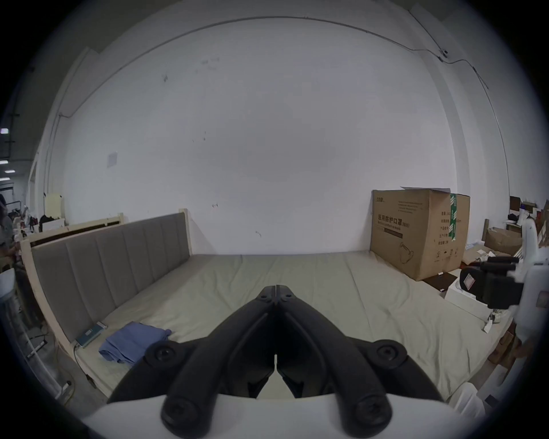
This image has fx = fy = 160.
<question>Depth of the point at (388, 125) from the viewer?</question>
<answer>Close to 105.9 cm.</answer>
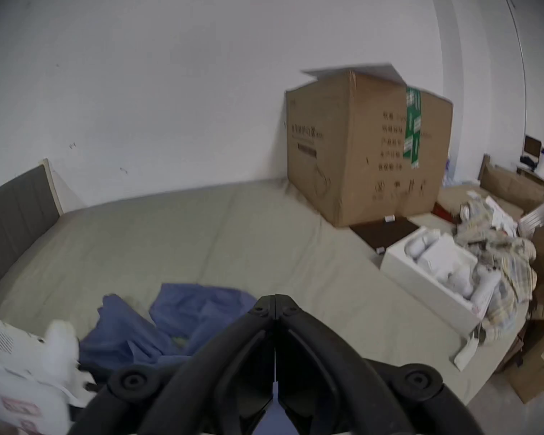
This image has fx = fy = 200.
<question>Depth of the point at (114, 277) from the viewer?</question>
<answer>Close to 43.7 cm.</answer>
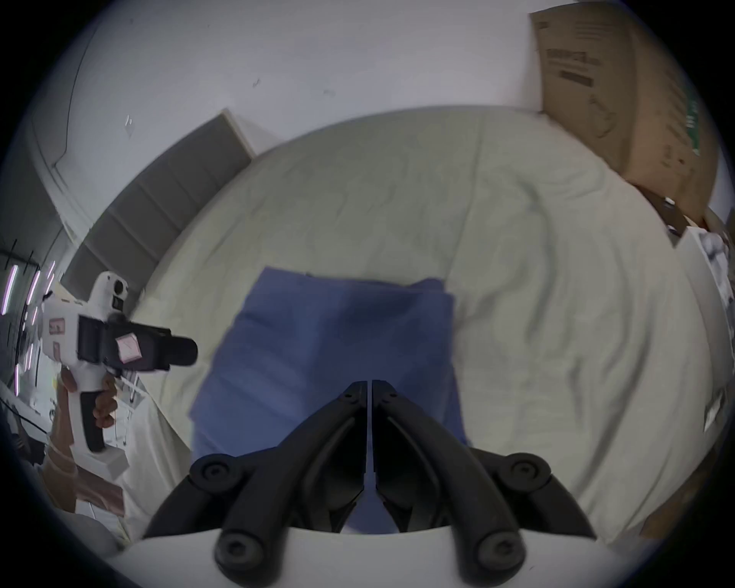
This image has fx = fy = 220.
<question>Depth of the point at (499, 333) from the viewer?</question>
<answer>Close to 16.0 cm.</answer>
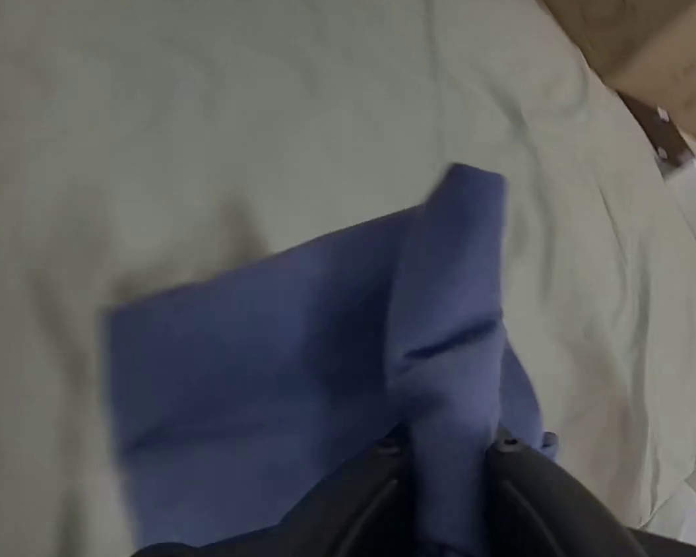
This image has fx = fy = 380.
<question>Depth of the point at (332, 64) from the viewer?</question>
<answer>Close to 29.7 cm.</answer>
